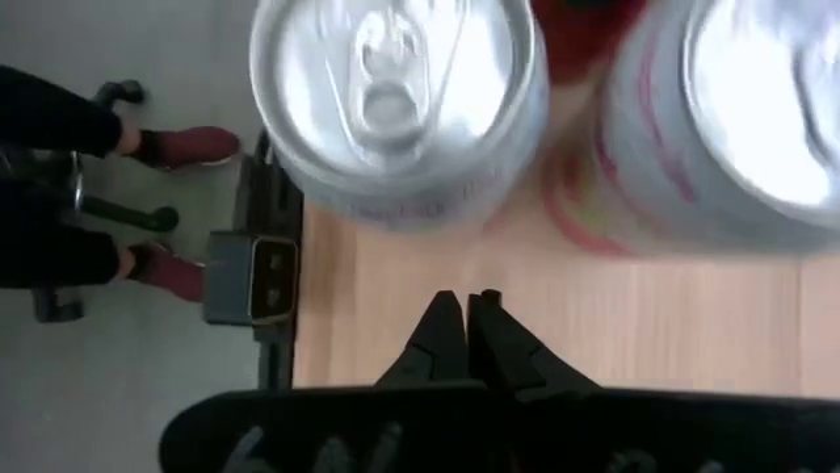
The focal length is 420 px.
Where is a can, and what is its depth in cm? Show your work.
Position in the image: (400, 83)
Endpoints: (261, 115), (546, 115)
Apparent size = 546 - 261 = 285 px
True size ≈ 5.5 cm
Depth = focal length * true size / apparent size = 420 * 5.5 / 285 = 8.1 cm
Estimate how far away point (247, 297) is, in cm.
19.4
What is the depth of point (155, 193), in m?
1.224
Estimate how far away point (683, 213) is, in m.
0.089
